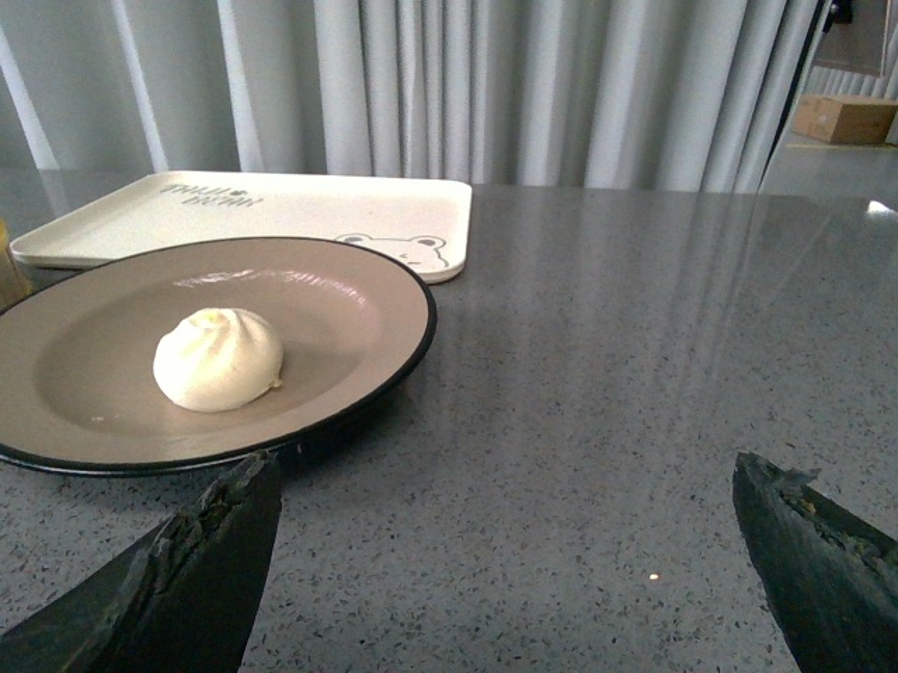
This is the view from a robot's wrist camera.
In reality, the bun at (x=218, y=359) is 58 mm wide.
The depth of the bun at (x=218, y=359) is 249 mm.
